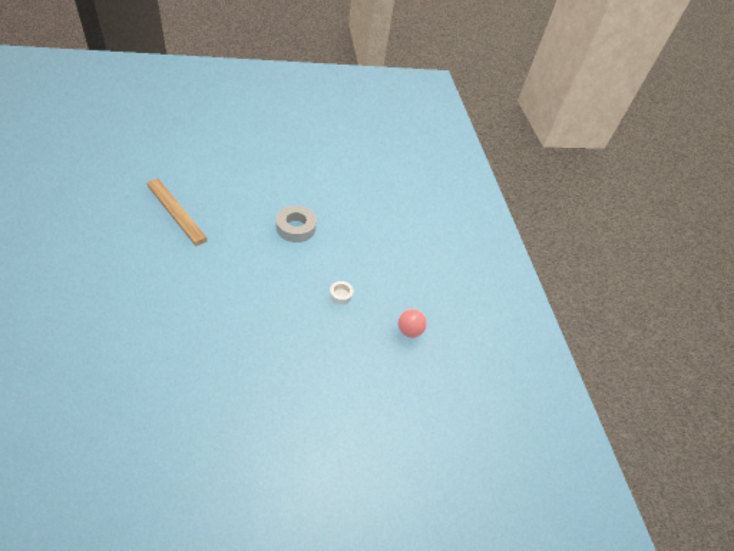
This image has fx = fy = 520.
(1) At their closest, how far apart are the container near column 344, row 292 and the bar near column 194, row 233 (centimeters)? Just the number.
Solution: 21
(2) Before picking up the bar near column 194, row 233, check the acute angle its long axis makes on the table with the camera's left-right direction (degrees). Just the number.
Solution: 50
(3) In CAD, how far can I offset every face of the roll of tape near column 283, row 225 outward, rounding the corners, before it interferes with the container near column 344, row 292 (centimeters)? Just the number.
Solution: 10
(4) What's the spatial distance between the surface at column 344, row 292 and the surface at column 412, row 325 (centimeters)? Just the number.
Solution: 12
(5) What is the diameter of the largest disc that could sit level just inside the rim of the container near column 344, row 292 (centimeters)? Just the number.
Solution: 2
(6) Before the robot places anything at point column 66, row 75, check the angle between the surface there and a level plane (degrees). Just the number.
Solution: 0
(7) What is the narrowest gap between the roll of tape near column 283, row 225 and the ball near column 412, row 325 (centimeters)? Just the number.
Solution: 20
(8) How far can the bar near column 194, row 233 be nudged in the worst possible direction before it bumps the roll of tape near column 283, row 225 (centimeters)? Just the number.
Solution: 11
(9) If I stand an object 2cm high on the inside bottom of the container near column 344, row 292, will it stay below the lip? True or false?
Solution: false
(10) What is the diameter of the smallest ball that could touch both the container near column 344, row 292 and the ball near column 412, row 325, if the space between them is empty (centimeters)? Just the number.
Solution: 8
